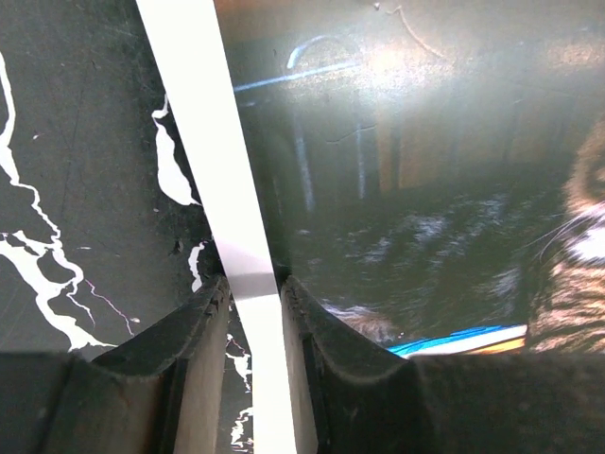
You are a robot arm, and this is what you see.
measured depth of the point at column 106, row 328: 14.8 cm.
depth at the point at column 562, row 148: 14.0 cm.
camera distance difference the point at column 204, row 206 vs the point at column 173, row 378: 6.7 cm.
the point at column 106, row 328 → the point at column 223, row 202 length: 7.2 cm.
